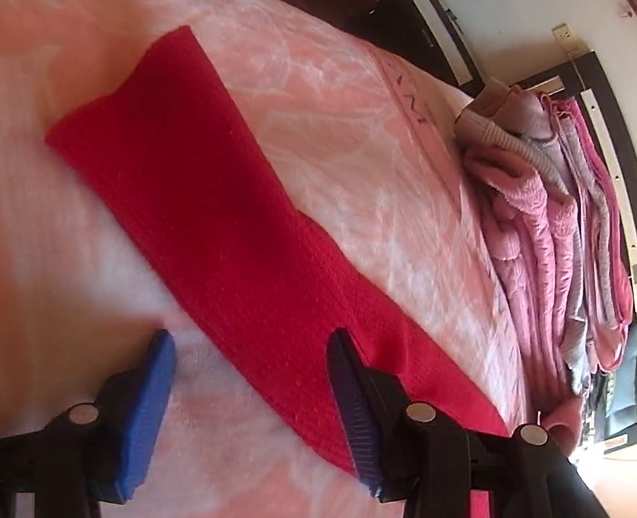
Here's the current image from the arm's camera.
What distance separates the point at <72, 13> from the camera?
4.1 in
Looking at this photo, what's the depth of the point at <431, 39>?
51.6 in
Guess how far the point at <520, 139> is from the lens.
17.5 in
Is the gap between the camera and the point at <69, 30> smaller than 2 in? Return a boolean.
false
Report the depth value at the point at <494, 159>.
17.6 in
How far is the point at <246, 425> from me, looking through this camera?
4.7 in
what depth is the point at <141, 75> at
4.5 in
